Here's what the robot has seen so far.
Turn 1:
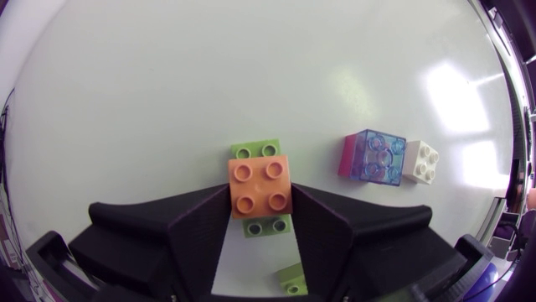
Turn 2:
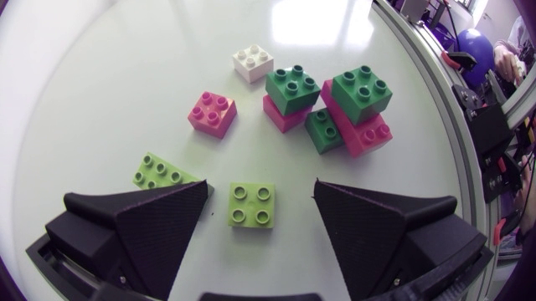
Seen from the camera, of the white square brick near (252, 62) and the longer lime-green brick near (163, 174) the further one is the white square brick.
